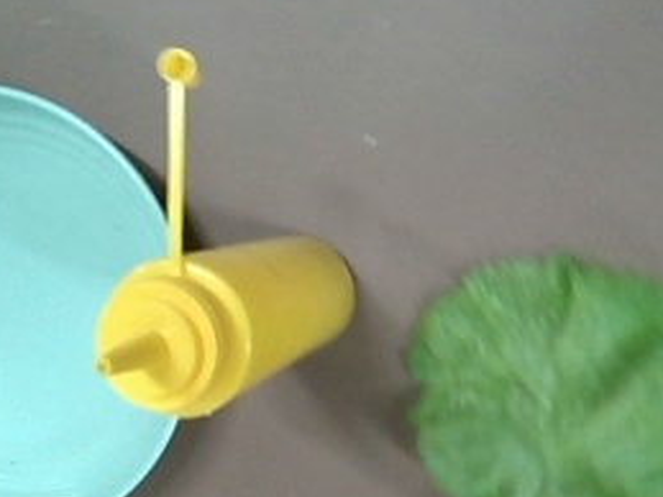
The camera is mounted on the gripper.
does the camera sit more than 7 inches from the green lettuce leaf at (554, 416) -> Yes.
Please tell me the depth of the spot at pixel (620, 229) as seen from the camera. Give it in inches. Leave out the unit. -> 15.5
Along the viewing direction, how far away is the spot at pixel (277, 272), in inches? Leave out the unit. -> 13.3
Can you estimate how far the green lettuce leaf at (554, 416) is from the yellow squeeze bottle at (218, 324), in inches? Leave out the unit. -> 6.7
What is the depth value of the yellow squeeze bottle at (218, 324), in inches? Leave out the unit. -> 11.0
